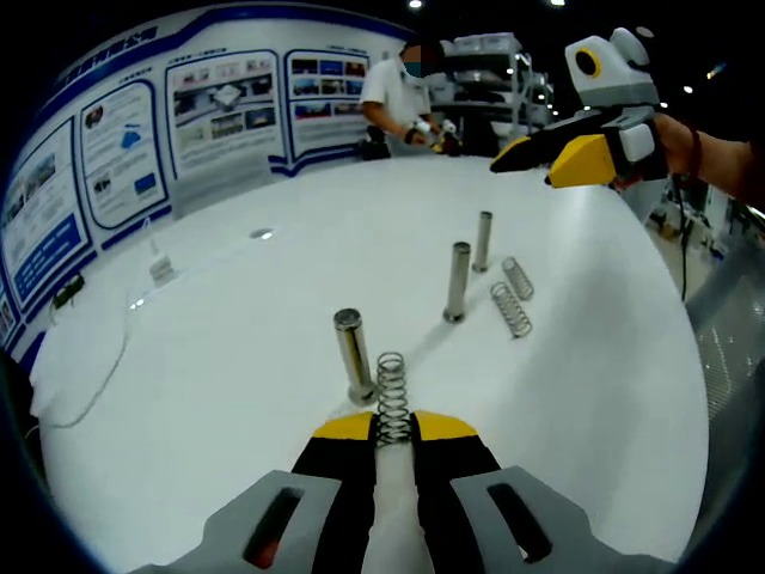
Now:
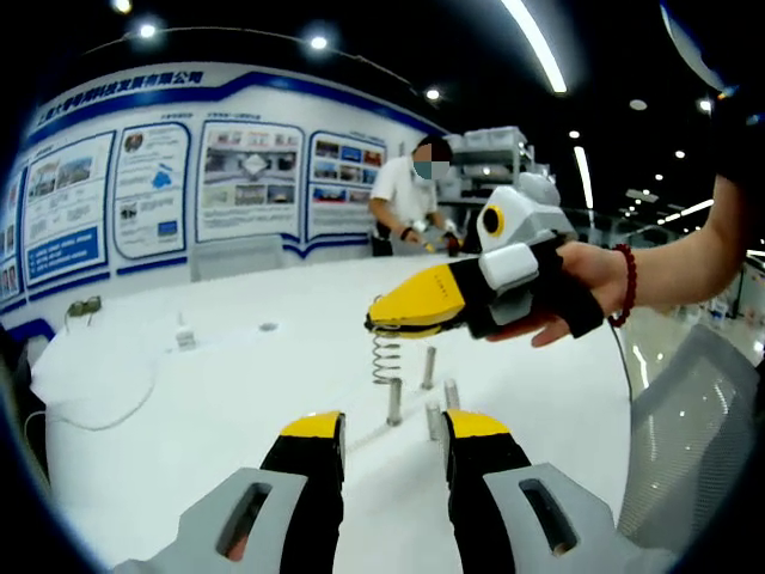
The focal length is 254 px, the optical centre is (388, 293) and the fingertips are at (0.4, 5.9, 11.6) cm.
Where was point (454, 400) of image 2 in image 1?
[520, 282]
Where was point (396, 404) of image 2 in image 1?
[458, 287]
